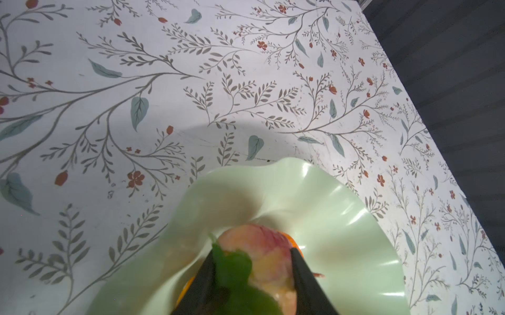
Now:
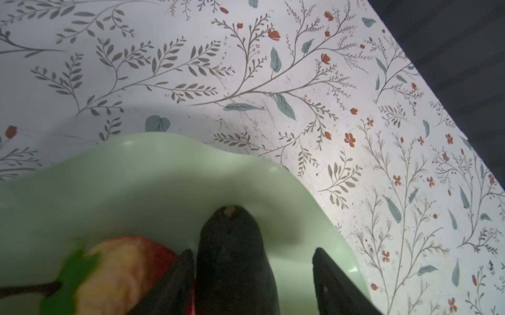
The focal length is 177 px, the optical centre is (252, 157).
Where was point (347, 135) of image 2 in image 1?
[379, 176]
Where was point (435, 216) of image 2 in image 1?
[440, 255]
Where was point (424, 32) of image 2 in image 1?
[436, 106]
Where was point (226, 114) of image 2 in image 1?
[299, 143]
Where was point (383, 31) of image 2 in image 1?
[407, 99]
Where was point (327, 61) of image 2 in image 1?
[367, 116]
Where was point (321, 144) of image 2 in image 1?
[361, 179]
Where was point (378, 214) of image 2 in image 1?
[398, 244]
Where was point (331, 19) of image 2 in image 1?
[371, 84]
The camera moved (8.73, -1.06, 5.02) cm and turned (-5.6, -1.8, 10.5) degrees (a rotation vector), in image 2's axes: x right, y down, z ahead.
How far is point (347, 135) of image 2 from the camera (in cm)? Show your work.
In image 1: (379, 176)
Lens distortion: small
Without the rotation = (379, 176) rotated by (5.6, 1.8, -10.5) degrees = (387, 134)
Shift in x = 387 - 347 = 40 px
Pixels from centre = 387 - 252 = 135 px
Depth = (focal length * move right - pixels from centre * move ahead) / shift = (177 * 8.73 - 135 * 5.02) / 40 = (1545.21 - 677.7) / 40 = 867.51 / 40 = 21.7 cm
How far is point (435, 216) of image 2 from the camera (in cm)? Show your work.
In image 1: (440, 255)
Lens distortion: small, but non-square pixels can throw off triangulation
Estimated depth ≈ 22.7 cm
